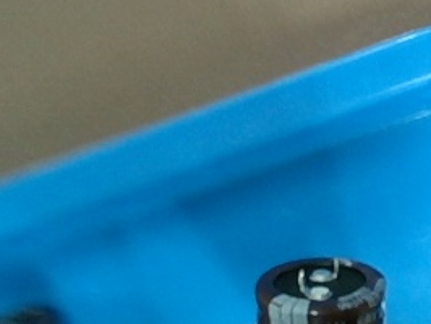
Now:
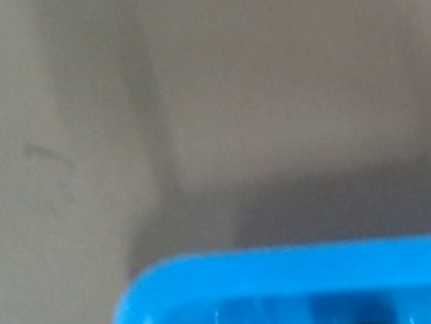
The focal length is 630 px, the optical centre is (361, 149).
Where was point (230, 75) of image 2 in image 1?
out of view
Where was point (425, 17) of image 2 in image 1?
out of view
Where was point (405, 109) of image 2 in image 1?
out of view
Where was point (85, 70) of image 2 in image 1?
out of view
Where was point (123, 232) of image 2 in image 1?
out of view
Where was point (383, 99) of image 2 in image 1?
out of view
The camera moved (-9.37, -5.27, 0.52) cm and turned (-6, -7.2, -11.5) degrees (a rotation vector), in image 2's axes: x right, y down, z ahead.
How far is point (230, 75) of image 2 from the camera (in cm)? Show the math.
Same point in image 1: out of view, so can't triangulate
Estimated depth ≈ 20.5 cm
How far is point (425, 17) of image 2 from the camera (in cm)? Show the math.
Same point in image 1: out of view, so can't triangulate
Estimated depth ≈ 19.0 cm
